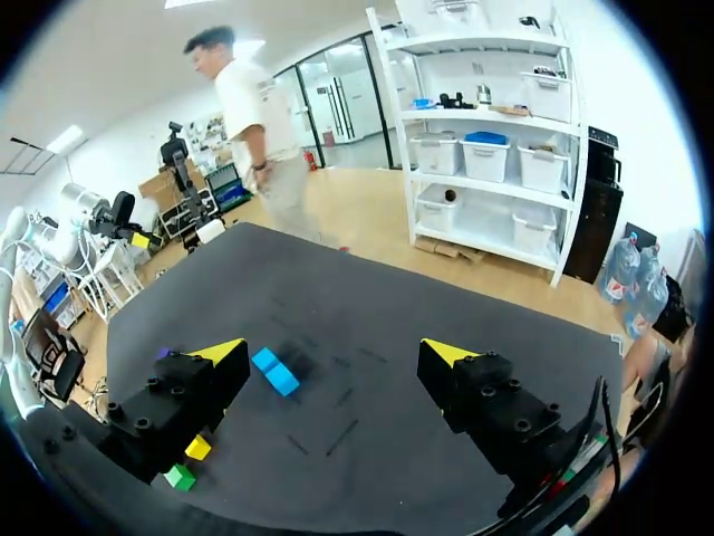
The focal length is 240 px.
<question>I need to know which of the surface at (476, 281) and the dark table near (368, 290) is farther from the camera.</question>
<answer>surface at (476, 281)</answer>
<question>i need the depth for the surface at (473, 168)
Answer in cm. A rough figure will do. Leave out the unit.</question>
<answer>110</answer>
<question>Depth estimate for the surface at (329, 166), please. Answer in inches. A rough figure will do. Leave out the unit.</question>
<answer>159</answer>
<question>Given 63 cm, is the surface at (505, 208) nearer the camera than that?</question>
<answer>nope</answer>
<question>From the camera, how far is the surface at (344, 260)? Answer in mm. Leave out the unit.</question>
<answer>507</answer>
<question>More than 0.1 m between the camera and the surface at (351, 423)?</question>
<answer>yep</answer>
